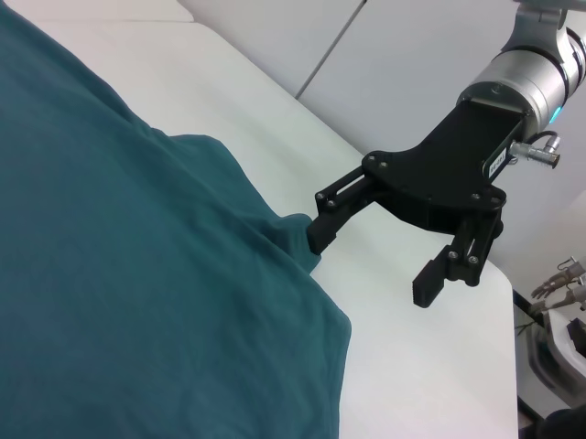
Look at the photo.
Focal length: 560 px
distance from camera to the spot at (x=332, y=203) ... 34 cm
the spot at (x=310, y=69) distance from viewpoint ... 82 cm
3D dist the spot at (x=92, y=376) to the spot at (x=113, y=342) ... 3 cm
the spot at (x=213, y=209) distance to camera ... 46 cm
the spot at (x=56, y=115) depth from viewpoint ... 44 cm
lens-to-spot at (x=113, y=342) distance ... 31 cm
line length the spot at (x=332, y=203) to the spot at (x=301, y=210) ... 23 cm
